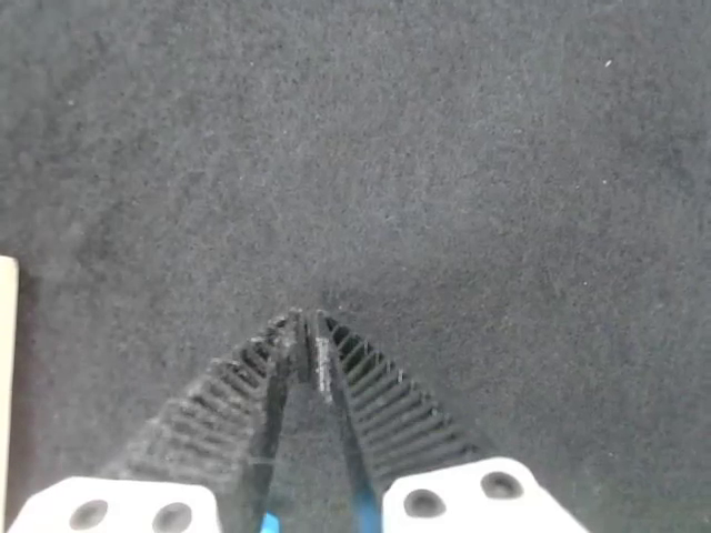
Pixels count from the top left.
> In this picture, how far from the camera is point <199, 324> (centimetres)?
That's 12.8 centimetres.
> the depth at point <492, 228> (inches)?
5.3 inches or so.
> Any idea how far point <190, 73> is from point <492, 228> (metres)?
They're about 0.085 metres apart.
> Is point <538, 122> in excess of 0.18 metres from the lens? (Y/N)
N
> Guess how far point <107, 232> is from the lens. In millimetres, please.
The camera is 124 millimetres from point <107, 232>.
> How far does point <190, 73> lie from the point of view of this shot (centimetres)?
I'd estimate 12.3 centimetres.
